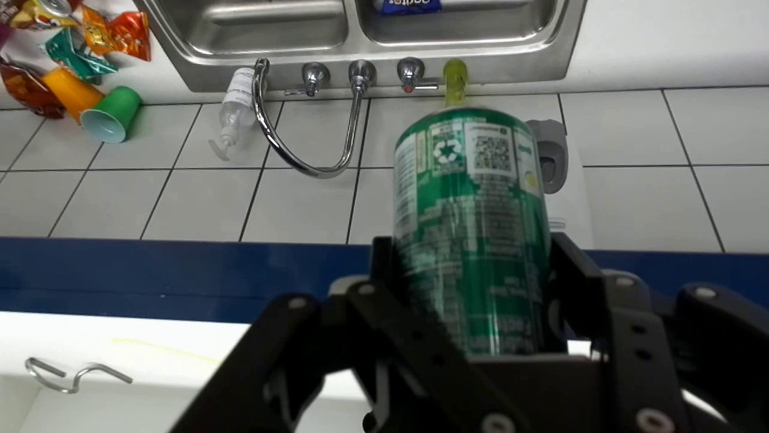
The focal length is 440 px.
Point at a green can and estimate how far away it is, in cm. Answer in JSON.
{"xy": [471, 214], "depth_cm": 13.9}
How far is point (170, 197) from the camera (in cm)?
88.3
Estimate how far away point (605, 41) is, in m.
0.791
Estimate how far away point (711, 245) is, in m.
0.679
